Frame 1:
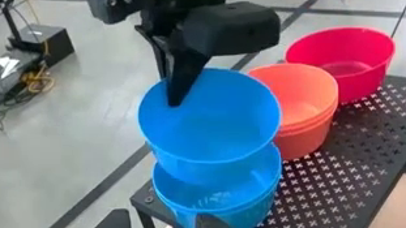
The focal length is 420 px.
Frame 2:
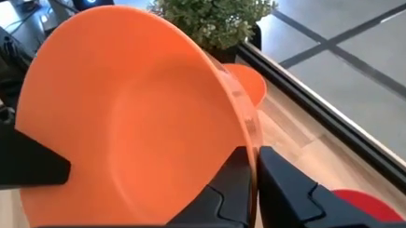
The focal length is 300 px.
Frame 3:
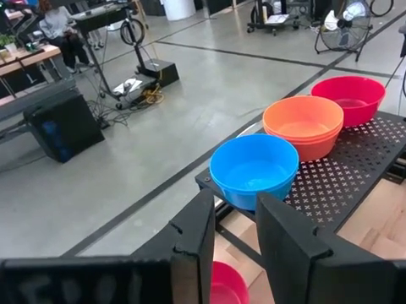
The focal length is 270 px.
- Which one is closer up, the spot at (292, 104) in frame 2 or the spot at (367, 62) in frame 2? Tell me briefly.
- The spot at (292, 104) in frame 2 is closest.
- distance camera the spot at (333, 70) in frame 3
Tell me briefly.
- Roughly 9.0 feet.
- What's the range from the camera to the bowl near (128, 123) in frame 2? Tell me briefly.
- Its depth is about 0.5 feet.
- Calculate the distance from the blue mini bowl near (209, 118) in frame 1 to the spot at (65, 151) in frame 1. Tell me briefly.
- Around 6.7 feet, point to point.
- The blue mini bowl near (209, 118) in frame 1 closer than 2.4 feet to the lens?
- Yes.
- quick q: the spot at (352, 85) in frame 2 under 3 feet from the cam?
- No.
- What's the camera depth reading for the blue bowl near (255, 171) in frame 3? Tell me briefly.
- I'd estimate 1.3 feet.
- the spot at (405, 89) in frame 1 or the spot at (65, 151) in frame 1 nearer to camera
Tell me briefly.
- It looks like the spot at (405, 89) in frame 1 is nearer.
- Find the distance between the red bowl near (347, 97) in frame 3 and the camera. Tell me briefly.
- Maybe 1.7 feet.
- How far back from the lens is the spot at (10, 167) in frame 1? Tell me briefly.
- Its depth is about 7.5 feet.
